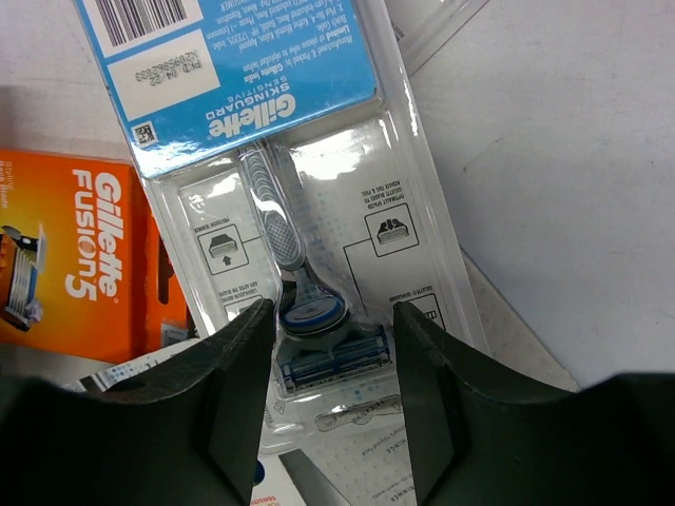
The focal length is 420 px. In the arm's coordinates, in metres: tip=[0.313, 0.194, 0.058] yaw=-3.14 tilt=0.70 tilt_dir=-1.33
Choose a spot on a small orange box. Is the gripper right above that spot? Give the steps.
Small orange box: pixel (90, 289)
Going straight down, the gripper lands at: (327, 303)
Offset right in the image ~ -0.123 m
Offset up in the image ~ -0.010 m (as if seen from straight overhead; perspective puts the point's pixel above the landing spot)
Image right, in the arm's axes = (cos(yaw), sin(yaw)) = (cos(-3.14), sin(-3.14)) = (-1.000, -0.002)
Image up, in the arm's axes = (-sin(yaw), cos(yaw)) = (0.002, -1.000)
Move = offset right * image right + offset up * image up = -0.123 * (-1.000, -0.002) + (-0.010) * (0.002, -1.000) = (0.123, 0.010) m
New position = tip + move = (0.313, 0.194) + (0.123, 0.010) = (0.436, 0.204) m
Distance to move = sqrt(0.123**2 + 0.010**2) = 0.123 m
Lined up (within 0.02 m)? 0.123 >= 0.02, so no
